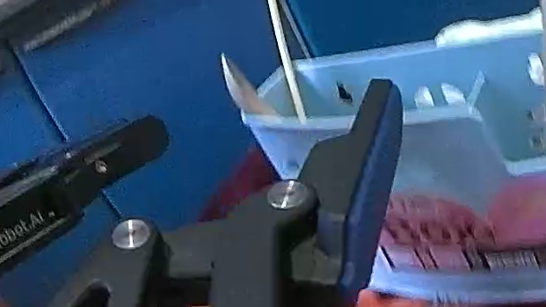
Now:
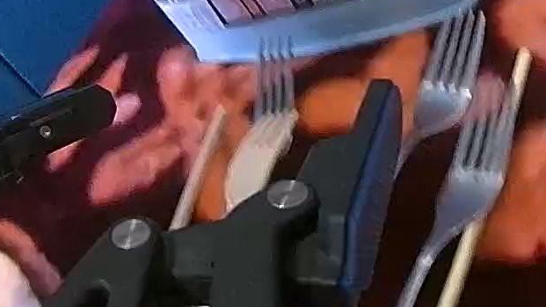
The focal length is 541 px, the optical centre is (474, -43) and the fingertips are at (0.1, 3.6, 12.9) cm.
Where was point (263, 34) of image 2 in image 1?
[432, 283]
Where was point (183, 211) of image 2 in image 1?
out of view
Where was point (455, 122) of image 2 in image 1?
out of view
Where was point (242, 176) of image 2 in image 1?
out of view
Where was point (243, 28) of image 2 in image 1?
[412, 274]
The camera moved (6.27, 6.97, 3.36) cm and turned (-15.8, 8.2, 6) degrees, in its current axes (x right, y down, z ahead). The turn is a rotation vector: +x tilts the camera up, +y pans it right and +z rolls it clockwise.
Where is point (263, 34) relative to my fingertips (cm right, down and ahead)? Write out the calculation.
Same point in image 1: (432, 283)
Lens distortion: too large to triangulate
Depth ≈ 27.5 cm
Right of the camera ≈ -11.4 cm
Down from the camera ≈ 4.2 cm
Offset = (right, down, depth) − fingertips = (-11.4, 4.2, 27.5) − (0.1, 3.6, 12.9) = (-11.5, 0.6, 14.6) cm
Is that point where the fingertips would close? no
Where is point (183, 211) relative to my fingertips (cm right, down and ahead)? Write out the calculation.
Same point in image 1: out of view, so can't triangulate
Depth ≈ 20.1 cm
Right of the camera ≈ -13.3 cm
Down from the camera ≈ 11.6 cm
Offset = (right, down, depth) − fingertips = (-13.3, 11.6, 20.1) − (0.1, 3.6, 12.9) = (-13.4, 8.0, 7.2) cm
Is that point where the fingertips would close? no
